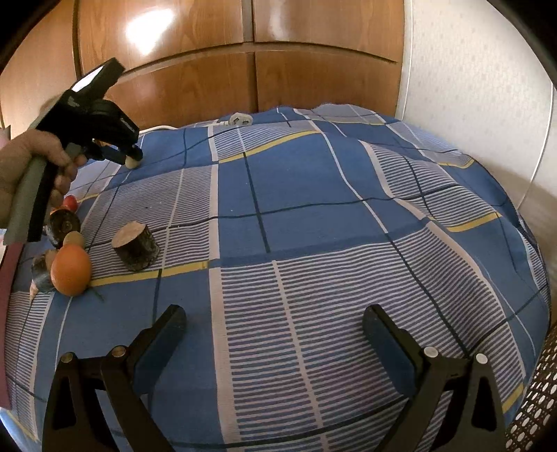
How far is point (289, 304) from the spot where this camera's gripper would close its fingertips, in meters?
0.01

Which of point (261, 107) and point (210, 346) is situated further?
point (261, 107)

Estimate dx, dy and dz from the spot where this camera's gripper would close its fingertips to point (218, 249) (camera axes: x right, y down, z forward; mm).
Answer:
(-40, -31, 19)

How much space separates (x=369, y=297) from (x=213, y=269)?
0.10m

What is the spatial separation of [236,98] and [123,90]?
0.26 metres

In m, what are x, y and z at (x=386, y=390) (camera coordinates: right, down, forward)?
(0.057, 0.074, 0.077)

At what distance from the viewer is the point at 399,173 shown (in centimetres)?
19.3

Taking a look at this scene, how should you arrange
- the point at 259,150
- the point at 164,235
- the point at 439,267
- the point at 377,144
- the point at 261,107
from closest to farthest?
the point at 439,267
the point at 164,235
the point at 259,150
the point at 377,144
the point at 261,107

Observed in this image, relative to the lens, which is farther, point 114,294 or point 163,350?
point 114,294

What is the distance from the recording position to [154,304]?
0.388 ft

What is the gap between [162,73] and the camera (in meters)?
0.29

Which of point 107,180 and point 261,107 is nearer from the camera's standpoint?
point 107,180

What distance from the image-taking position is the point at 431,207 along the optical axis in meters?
0.18

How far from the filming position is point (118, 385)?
0.04m

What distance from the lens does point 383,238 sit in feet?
0.50

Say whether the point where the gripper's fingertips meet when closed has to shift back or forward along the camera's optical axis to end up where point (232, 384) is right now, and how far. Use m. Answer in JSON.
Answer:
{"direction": "back", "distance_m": 0.044}

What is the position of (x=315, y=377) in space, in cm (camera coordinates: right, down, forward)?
(2.1, 6.6, 8.8)

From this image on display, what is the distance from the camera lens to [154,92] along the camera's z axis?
0.32 metres

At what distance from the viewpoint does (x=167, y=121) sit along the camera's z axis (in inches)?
14.80

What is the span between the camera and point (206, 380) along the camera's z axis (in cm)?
8.7

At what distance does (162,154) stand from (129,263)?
8.47 inches

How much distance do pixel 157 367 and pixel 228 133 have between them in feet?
0.88

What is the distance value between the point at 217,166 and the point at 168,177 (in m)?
0.06

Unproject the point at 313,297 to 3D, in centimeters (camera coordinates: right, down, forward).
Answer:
(2.3, 3.2, 12.1)

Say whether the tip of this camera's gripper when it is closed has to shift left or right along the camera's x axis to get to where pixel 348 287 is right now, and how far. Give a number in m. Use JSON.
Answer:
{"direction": "right", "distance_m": 0.045}

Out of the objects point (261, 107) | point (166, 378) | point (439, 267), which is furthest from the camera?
point (261, 107)

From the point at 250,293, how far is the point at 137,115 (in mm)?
476
